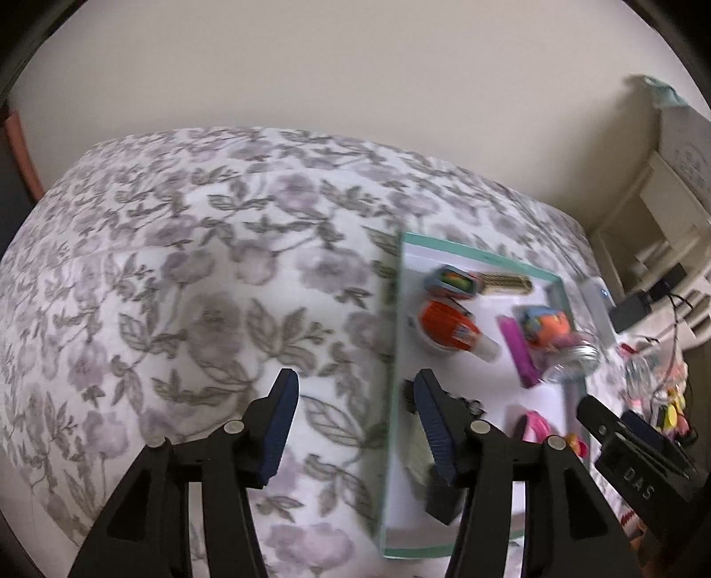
<question>What's the 3D distance the surface at (494, 194) to the surface at (550, 209)? Answer in cm.</question>
<answer>15.8cm</answer>
<question>Estimate how far the surface at (191, 499) lies from the surface at (497, 314) in the physical scene. Answer in cm.</question>
<answer>34.3cm</answer>
<question>Find out if the surface at (497, 314) is farther than 20cm from the camera</question>
<answer>yes</answer>
<question>depth from camera for the surface at (550, 209)
Answer in cm.</question>
<answer>42.1cm</answer>
<question>Estimate how far from the lens the surface at (389, 293) is. Answer in cm.</question>
<answer>26.6cm</answer>
<question>Between the surface at (409, 497) and the surface at (389, 293), what's the distance? Answer in cm.</question>
<answer>18.8cm</answer>
